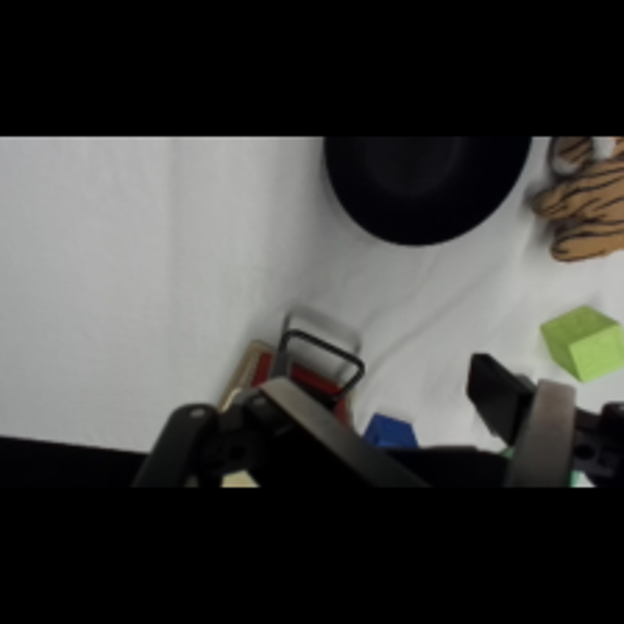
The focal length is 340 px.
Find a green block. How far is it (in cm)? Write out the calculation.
Location: (586, 344)
Endpoints: (574, 313), (601, 375)
Size in the image = sqrt((601 - 574)^2 + (375 - 313)^2) = 68 px
Real size: about 7.5 cm
Depth = focal length * real size / size in the image = 340 * 7.5 / 68 = 37.5 cm
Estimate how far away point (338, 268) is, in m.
0.399
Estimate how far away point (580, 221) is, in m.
0.328
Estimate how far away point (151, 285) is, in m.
0.412
